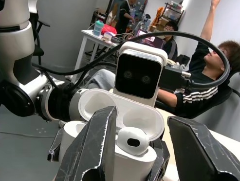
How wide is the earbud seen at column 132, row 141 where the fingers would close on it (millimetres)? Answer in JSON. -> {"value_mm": 20}
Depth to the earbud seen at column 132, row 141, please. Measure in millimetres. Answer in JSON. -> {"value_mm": 119}
